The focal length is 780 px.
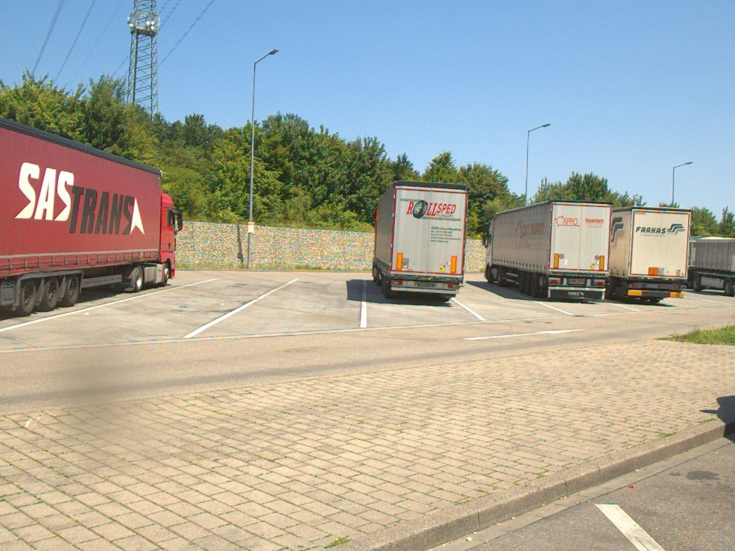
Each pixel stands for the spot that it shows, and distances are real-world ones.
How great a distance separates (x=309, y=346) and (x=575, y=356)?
4.71 m

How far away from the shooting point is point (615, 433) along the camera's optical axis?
6.85 meters

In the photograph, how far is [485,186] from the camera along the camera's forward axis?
71.1 m

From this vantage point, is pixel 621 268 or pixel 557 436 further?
pixel 621 268

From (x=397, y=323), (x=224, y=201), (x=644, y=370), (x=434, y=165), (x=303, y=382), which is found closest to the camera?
(x=303, y=382)

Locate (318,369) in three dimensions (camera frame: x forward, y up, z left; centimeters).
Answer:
(1086, -124, 68)

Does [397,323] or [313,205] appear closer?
[397,323]

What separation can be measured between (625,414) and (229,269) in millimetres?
39713

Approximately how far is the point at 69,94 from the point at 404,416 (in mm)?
41522

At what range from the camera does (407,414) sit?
24.3 ft

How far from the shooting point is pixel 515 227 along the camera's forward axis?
129 feet

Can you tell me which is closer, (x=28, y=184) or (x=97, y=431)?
(x=97, y=431)

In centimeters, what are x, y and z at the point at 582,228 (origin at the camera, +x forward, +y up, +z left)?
(3193, 183, -880)

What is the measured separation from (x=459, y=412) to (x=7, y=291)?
1250 centimetres

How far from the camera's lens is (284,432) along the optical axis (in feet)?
21.4

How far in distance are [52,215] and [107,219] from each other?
3944 mm

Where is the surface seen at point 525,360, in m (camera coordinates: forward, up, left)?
(11.52, -1.19, -2.34)

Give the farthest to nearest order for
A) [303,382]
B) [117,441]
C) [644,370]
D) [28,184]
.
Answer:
[28,184] > [644,370] > [303,382] > [117,441]

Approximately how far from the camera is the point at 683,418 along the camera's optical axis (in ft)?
25.0

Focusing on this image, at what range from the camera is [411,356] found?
501 inches

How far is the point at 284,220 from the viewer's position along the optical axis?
53.6 m

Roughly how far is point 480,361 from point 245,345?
496cm

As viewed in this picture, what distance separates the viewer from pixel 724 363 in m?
11.9
